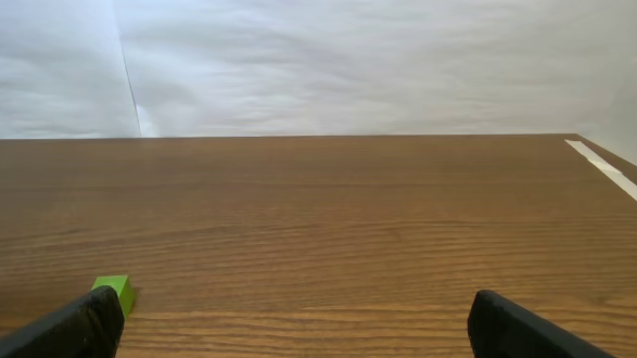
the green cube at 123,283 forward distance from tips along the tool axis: 13.4 centimeters
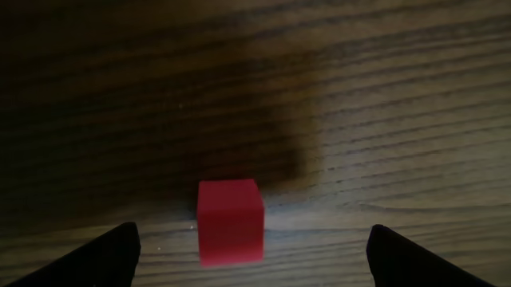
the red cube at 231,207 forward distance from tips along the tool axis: 0.6 centimeters
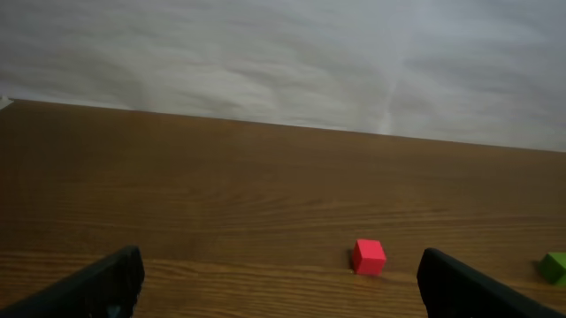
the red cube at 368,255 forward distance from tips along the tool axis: 15.7 centimeters
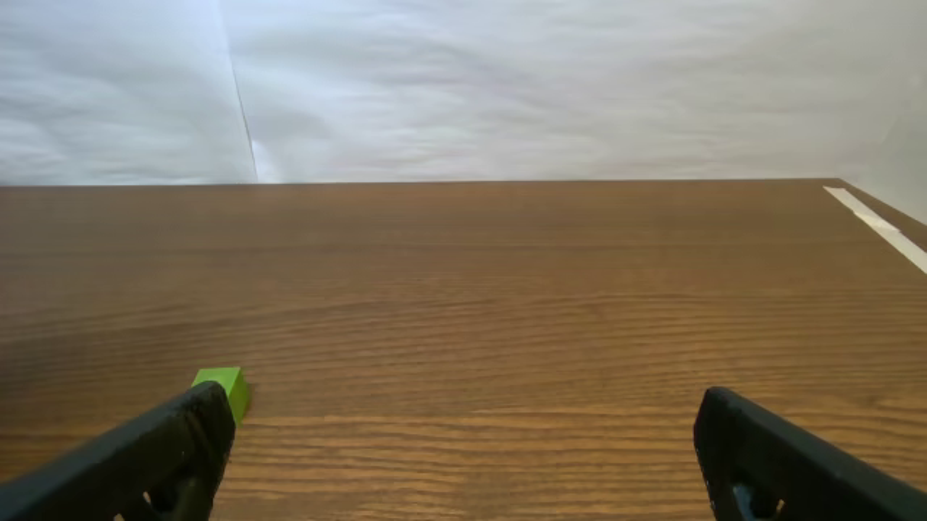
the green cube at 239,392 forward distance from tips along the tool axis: 13.1 centimeters
